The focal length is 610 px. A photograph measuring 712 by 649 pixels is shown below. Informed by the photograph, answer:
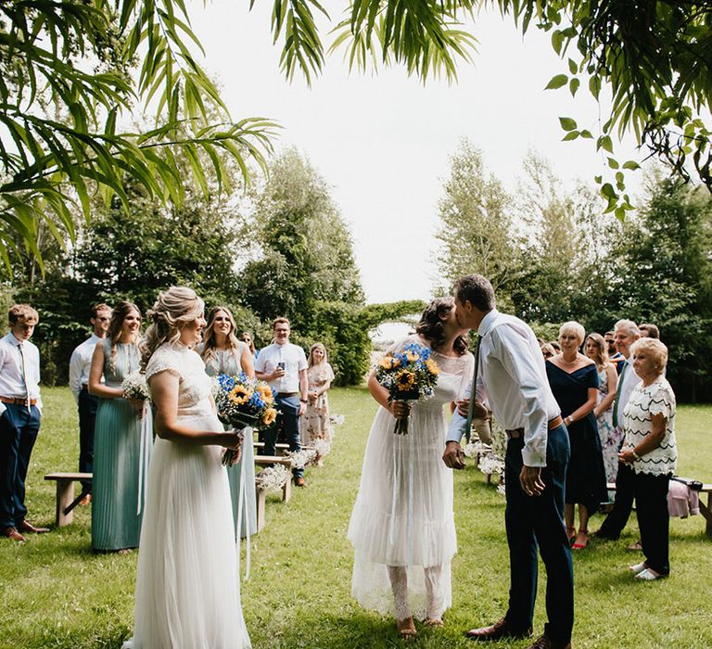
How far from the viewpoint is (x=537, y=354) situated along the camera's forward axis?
12.5ft

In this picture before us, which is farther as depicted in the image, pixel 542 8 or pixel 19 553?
pixel 19 553

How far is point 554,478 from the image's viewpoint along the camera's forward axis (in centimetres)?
379

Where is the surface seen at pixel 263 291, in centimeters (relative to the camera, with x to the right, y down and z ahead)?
(-436, -155, 2884)

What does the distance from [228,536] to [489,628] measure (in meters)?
1.95

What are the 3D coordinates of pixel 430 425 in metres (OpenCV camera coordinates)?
(0.54, 0.72, 4.40)

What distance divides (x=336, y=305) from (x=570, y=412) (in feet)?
77.5

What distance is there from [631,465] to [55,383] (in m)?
23.7

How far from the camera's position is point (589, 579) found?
555cm

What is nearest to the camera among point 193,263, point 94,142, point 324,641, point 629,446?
point 94,142

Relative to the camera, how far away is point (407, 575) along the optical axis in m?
4.47

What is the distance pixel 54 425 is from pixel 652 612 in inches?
513

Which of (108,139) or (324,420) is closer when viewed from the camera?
(108,139)

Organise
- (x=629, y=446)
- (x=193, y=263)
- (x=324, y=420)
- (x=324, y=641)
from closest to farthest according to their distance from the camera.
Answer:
(x=324, y=641) < (x=629, y=446) < (x=324, y=420) < (x=193, y=263)

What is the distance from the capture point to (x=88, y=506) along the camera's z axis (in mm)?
7859

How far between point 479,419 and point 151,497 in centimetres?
228

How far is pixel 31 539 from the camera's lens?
640 cm

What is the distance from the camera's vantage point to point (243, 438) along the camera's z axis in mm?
3730

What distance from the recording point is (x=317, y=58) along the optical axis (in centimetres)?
273

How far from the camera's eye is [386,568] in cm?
451

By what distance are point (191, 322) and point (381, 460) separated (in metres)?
1.67

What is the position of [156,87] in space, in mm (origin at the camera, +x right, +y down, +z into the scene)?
(-908, -1077, 2777)

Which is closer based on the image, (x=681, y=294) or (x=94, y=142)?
(x=94, y=142)
